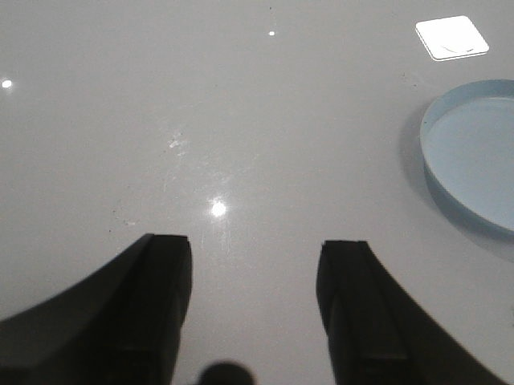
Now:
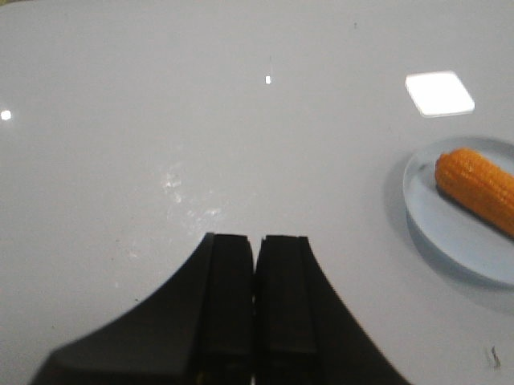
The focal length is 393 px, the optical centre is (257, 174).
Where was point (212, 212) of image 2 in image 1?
[213, 176]
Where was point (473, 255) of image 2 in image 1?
[498, 207]
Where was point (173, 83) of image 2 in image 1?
[164, 40]
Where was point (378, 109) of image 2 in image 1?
[388, 56]
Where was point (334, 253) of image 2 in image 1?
[347, 213]
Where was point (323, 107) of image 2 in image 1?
[328, 57]
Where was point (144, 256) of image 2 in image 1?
[145, 226]
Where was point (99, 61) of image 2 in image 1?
[82, 20]
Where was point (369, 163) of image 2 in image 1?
[380, 114]
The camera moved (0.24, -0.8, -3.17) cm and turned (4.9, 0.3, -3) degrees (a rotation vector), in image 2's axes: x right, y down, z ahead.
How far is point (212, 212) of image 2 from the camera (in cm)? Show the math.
In image 1: (213, 176)
Lens distortion: small
Corrected for the turn = (213, 176) rotated by (-4.9, -0.3, 3) degrees = (210, 207)
Parallax in y = 207 - 212 = -5 px, too small to triangulate
Depth: about 42.5 cm
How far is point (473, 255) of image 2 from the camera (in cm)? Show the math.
In image 1: (498, 207)
Lens distortion: small
Corrected for the turn = (498, 207) rotated by (-4.9, -0.3, 3) degrees = (495, 254)
Parallax in x = 495 - 473 = 22 px
Pixels from centre = 495 - 257 = 238 px
Depth = (focal length * move right - pixels from centre * move ahead) / parallax = (393 * 0.24 - 238 * (-3.17)) / 22 = (94.32 - (-754.46)) / 22 = 848.78 / 22 = 38.6 cm
